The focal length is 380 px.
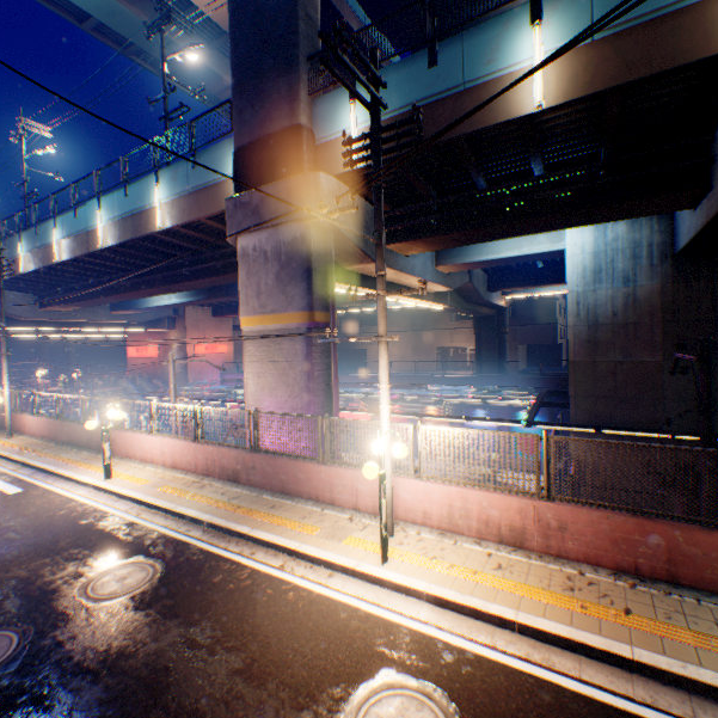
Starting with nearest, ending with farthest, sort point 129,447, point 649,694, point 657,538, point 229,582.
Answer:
1. point 649,694
2. point 657,538
3. point 229,582
4. point 129,447

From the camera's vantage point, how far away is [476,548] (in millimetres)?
7450

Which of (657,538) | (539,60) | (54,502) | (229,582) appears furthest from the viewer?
(54,502)

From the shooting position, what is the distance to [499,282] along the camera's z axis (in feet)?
93.5

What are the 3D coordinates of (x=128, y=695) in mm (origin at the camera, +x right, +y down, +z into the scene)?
(-2850, 4159, 4779)

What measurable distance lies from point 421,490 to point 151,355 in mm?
46159

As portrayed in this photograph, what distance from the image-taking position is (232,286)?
2733cm

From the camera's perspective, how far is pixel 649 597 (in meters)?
5.91

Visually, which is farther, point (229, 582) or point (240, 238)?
point (240, 238)

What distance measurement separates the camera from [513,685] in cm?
475

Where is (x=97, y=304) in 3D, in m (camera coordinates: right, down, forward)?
(-20.26, -4.27, 29.48)

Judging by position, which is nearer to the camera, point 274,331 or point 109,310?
point 274,331

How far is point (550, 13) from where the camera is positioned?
8590 millimetres

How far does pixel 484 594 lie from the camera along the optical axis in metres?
6.12

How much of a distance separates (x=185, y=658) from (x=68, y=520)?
676 centimetres

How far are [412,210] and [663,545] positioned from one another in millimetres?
11801

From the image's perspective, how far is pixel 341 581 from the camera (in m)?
6.90

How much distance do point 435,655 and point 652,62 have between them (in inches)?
453

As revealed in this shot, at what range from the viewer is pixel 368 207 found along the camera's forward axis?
1372 centimetres

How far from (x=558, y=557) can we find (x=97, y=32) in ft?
120

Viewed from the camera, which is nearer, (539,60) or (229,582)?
(229,582)

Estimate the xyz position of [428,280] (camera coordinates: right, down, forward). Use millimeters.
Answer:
(3390, -3878, 18702)

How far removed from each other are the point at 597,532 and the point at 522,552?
136cm
